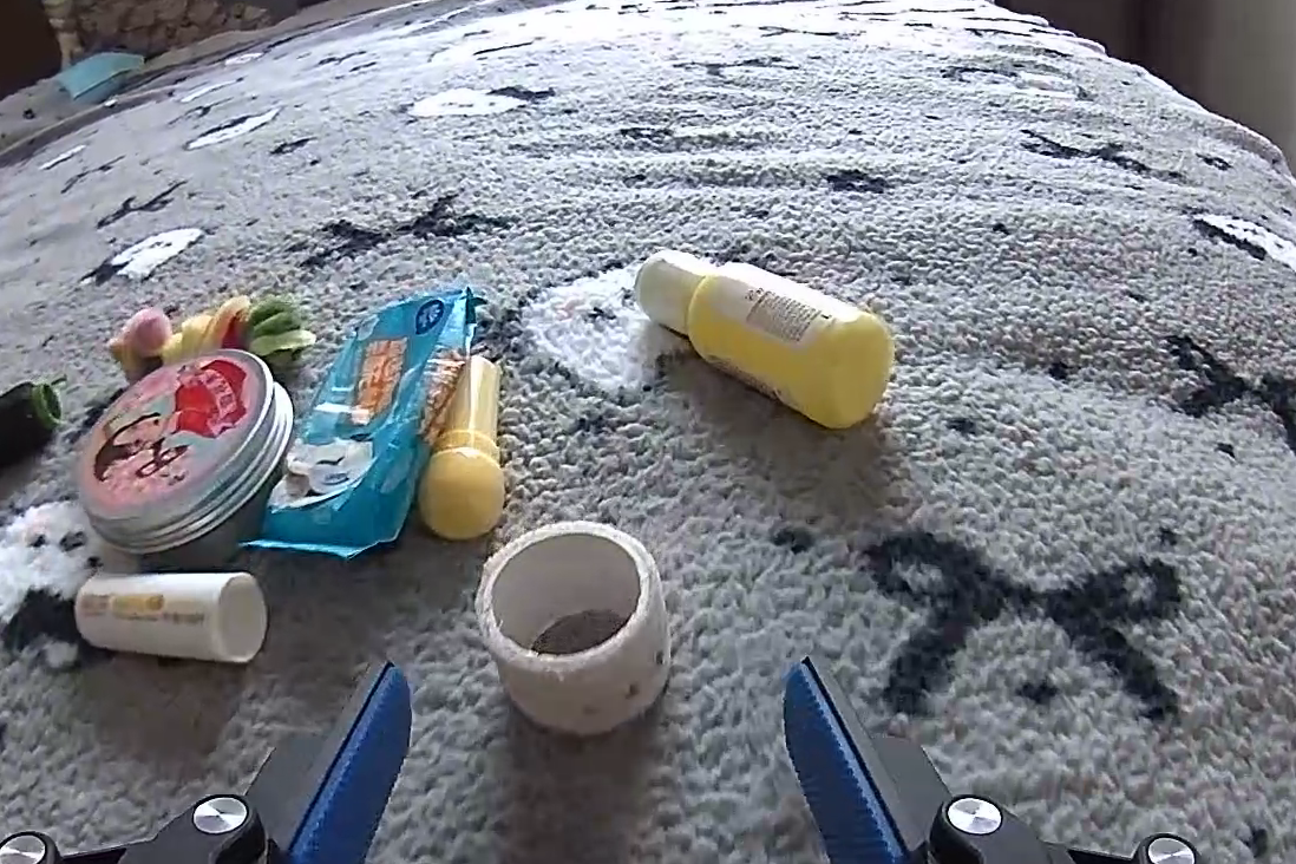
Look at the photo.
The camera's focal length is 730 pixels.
With 12 o'clock as straight ahead, which is closer to the direction of the blue wipes packet located at (366, 434) for a viewer in front of the camera looking back at it: 3 o'clock or 9 o'clock? Answer: 3 o'clock
In the camera's view, should the gripper head right or left to get from the yellow bottle located at (785, 338) to the blue wipes packet located at (366, 434)? Answer: left
